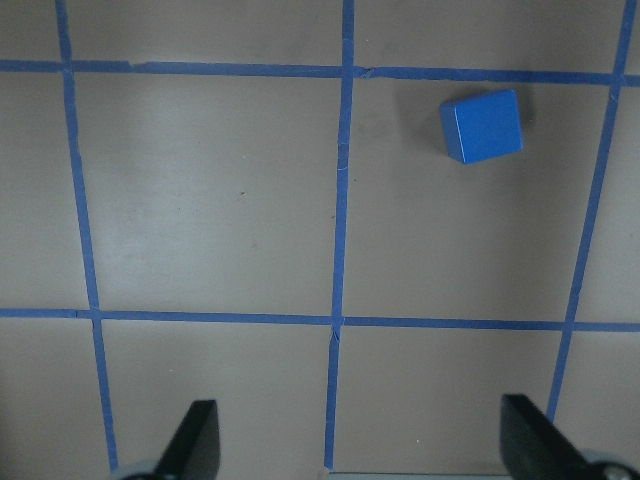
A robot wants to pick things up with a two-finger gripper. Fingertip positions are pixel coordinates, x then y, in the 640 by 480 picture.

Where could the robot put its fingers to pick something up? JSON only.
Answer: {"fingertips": [[475, 174], [484, 71]]}

